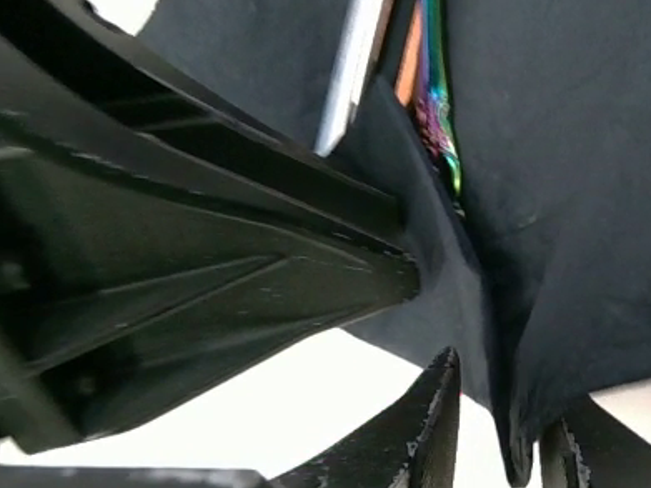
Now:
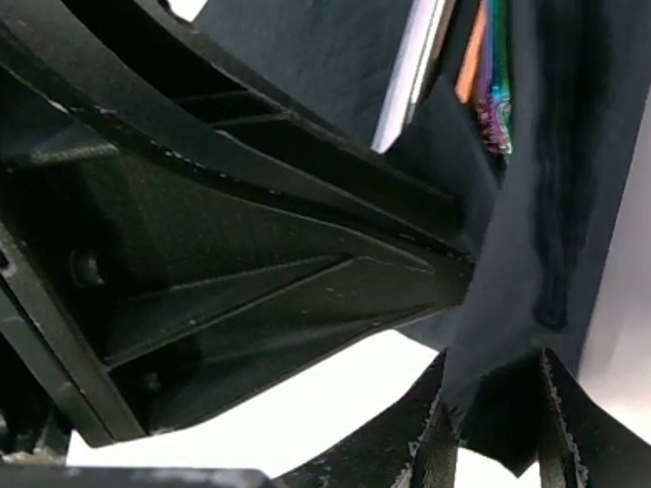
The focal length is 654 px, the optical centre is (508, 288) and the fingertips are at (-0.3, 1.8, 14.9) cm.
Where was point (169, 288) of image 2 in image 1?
[97, 292]
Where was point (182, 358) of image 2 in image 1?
[116, 362]
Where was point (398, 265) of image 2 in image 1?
[335, 264]
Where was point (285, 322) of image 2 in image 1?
[222, 323]
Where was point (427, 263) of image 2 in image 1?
[365, 262]
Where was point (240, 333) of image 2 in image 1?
[175, 336]
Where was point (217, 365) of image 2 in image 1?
[153, 368]
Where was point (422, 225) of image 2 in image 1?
[360, 225]
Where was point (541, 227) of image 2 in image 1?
[484, 226]
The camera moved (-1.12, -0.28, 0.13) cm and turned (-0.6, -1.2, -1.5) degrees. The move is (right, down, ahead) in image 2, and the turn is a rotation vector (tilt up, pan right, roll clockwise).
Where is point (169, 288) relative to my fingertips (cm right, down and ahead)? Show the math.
Match in image 1: (97, 292)
Lens distortion: small
Corrected for the turn = (97, 292) rotated by (0.6, 1.2, 1.5) degrees = (116, 275)
Parallax in x = 116 - 169 = -53 px
Pixels from centre = 116 - 508 = -392 px
Depth = (focal length * move right - pixels from centre * move ahead) / parallax = (654 * (-1.12) - (-392) * 0.13) / (-53) = (-732.48 - (-50.96)) / (-53) = -681.52 / (-53) = 12.9 cm
Right of the camera = (x - centre x) * depth / focal length = (169 - 508) * 12.9 / 654 = -6.7 cm
Down from the camera = (y - centre y) * depth / focal length = (288 - 288) * 12.9 / 654 = 0.0 cm
From the fingertips = (right, down, depth) - fingertips = (-6.7, 0.0, 12.9) - (-0.3, 1.8, 14.9) = (-6.4, -1.8, -2.0) cm
Is that point where the fingertips would close? no
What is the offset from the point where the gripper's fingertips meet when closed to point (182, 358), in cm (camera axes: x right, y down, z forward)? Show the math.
Match in image 1: (116, 362)
Lens distortion: small
Corrected for the turn = (116, 362) rotated by (0.6, 1.2, 1.5) degrees = (133, 344)
Parallax in x = 133 - 182 = -49 px
Pixels from centre = 133 - 508 = -375 px
Depth = (focal length * move right - pixels from centre * move ahead) / parallax = (654 * (-1.12) - (-375) * 0.13) / (-49) = (-732.48 - (-48.75)) / (-49) = -683.73 / (-49) = 14.0 cm
Right of the camera = (x - centre x) * depth / focal length = (182 - 508) * 14.0 / 654 = -7.0 cm
Down from the camera = (y - centre y) * depth / focal length = (358 - 288) * 14.0 / 654 = 1.5 cm
From the fingertips = (right, down, depth) - fingertips = (-7.0, 1.5, 14.0) - (-0.3, 1.8, 14.9) = (-6.7, -0.3, -0.9) cm
Is that point where the fingertips would close? no
